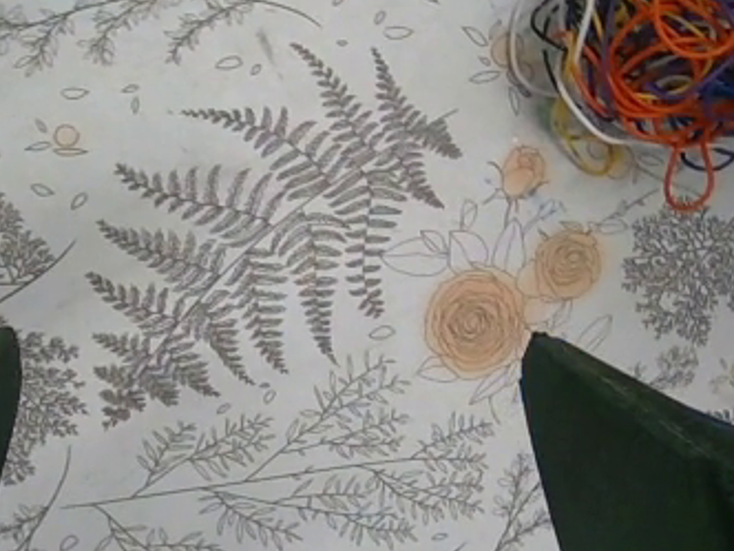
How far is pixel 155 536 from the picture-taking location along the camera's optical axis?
305mm

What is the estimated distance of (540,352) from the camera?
0.146 metres

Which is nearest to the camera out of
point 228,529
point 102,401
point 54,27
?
point 54,27

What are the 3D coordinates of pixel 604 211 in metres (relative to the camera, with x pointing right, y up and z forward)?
(0.088, 0.024, 0.334)

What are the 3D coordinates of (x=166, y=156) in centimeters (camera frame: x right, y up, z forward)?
(-6.7, 4.0, 28.4)

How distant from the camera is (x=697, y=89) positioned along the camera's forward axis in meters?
0.284

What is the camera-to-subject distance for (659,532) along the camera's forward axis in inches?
4.02

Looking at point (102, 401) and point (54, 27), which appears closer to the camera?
point (54, 27)

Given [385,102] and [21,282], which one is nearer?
[21,282]

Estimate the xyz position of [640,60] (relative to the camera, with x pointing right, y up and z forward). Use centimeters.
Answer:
(8.4, 6.7, 27.6)

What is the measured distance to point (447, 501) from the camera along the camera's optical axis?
1.102 feet

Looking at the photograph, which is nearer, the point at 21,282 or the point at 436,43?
the point at 21,282

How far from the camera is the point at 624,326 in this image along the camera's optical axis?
13.57 inches

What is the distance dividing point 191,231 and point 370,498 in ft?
0.395

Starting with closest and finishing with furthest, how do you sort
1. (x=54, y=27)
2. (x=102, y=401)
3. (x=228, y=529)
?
(x=54, y=27)
(x=102, y=401)
(x=228, y=529)

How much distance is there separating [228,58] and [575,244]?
14.6 cm

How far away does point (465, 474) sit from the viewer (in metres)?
0.336

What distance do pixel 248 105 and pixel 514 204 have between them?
0.104 metres

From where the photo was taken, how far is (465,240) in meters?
0.320

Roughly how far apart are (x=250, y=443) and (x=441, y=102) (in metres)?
0.138

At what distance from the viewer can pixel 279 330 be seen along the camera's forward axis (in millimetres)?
306

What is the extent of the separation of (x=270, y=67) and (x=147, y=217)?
0.215 feet

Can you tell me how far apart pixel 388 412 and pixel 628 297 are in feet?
0.339
